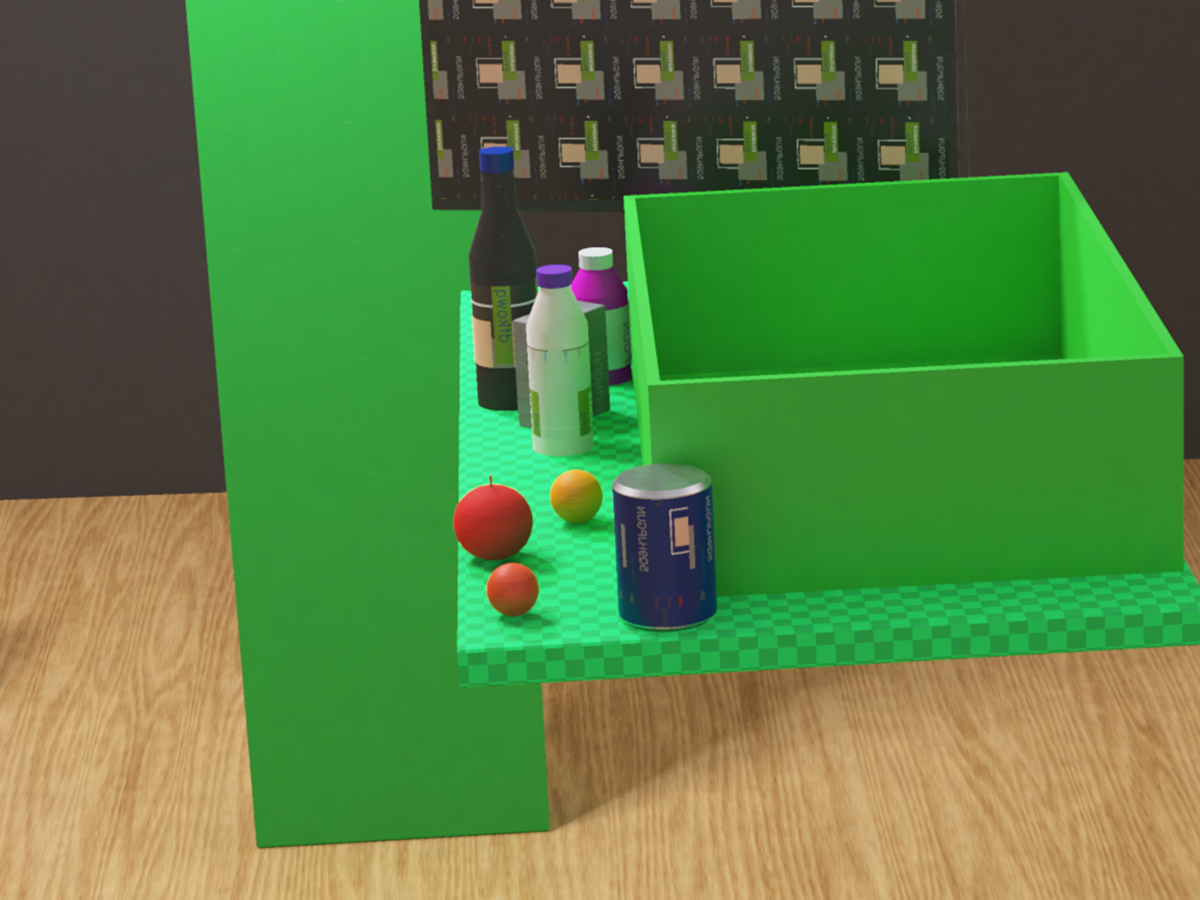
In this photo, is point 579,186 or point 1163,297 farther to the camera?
point 1163,297

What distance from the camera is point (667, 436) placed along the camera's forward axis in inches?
109.16

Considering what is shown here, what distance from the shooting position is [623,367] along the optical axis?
11.035 feet

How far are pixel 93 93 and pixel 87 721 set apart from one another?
1181 mm

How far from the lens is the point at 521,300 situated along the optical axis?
10.743ft

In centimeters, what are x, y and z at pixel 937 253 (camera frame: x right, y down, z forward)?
(30.5, -17.7, 334.6)

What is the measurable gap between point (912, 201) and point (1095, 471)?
0.60 meters

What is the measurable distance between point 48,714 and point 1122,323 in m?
2.39

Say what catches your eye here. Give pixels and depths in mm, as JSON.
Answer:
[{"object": "ball", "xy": [576, 496], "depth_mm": 2970}]

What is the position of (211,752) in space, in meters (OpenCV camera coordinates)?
(-0.510, 0.397, 4.867)

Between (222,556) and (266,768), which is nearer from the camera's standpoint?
(266,768)

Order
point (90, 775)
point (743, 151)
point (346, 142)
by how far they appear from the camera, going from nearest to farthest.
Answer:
1. point (743, 151)
2. point (346, 142)
3. point (90, 775)

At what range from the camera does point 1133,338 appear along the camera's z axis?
2.94 m

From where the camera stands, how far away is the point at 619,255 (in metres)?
5.78

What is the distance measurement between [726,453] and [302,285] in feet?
5.37

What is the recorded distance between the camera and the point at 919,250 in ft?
10.97

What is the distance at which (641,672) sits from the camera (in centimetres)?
273.7

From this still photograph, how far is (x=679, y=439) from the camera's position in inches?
109.20
